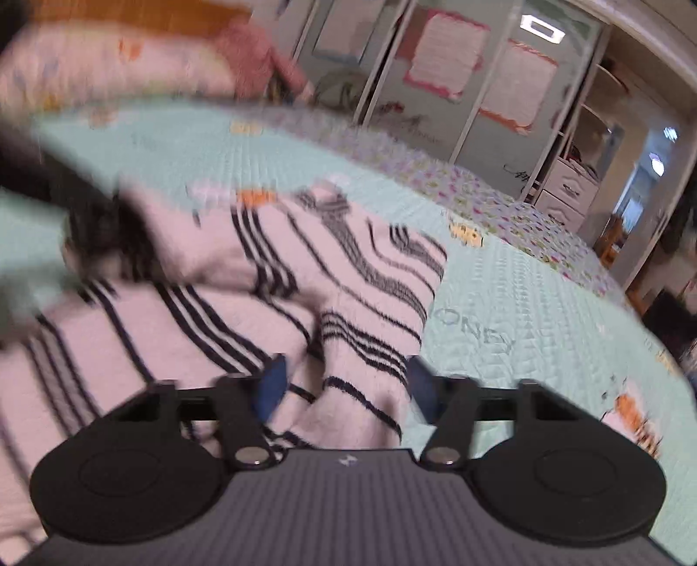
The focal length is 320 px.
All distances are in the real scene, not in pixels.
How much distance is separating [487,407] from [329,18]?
2688 mm

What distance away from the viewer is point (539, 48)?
4.631ft

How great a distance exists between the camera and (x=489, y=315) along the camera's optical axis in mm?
350

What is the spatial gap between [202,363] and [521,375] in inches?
10.88

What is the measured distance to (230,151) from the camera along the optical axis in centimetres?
52.6

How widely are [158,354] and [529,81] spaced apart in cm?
232.2

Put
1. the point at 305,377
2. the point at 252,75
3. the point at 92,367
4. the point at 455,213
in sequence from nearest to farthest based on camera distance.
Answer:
the point at 92,367, the point at 305,377, the point at 455,213, the point at 252,75

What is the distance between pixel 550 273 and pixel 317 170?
510 mm

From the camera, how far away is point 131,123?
0.524 metres

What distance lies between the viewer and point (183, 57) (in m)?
0.751

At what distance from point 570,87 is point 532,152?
1.869 feet

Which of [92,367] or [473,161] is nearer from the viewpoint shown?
[92,367]

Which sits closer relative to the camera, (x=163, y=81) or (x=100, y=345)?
(x=100, y=345)

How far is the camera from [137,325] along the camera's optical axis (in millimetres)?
149

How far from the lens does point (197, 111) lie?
0.754 metres

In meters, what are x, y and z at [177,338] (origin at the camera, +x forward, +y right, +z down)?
(0.157, -0.095, 0.030)

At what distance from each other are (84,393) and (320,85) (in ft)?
8.302

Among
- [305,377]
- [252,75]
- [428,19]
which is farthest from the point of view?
[428,19]

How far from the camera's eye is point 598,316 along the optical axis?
0.491 metres

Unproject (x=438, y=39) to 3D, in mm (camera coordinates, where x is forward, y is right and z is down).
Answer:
(1650, 582, -1635)

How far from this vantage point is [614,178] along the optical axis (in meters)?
2.906

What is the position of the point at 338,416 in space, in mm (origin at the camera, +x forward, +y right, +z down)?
(146, -6, 63)

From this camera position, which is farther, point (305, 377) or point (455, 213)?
point (455, 213)
